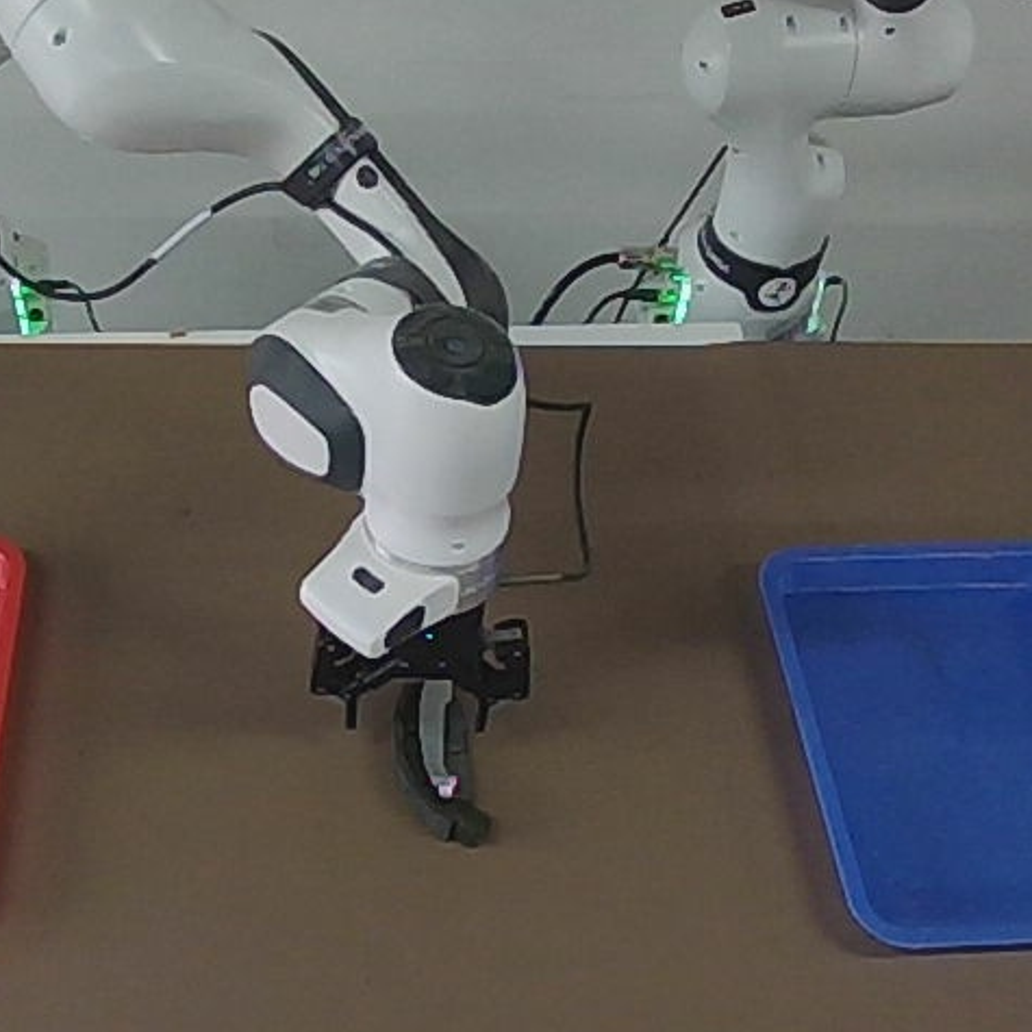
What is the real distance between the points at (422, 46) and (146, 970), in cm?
125.6
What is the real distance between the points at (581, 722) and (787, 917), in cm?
20.2
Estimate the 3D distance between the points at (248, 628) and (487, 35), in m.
1.00
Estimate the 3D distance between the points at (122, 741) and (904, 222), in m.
1.51
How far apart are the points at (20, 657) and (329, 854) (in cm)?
28.8
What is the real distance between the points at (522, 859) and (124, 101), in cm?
56.4
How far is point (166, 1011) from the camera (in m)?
0.88
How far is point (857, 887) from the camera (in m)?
0.92
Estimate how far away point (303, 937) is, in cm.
91.4
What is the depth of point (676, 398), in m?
1.22
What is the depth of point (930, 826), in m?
0.96
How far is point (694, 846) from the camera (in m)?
0.96
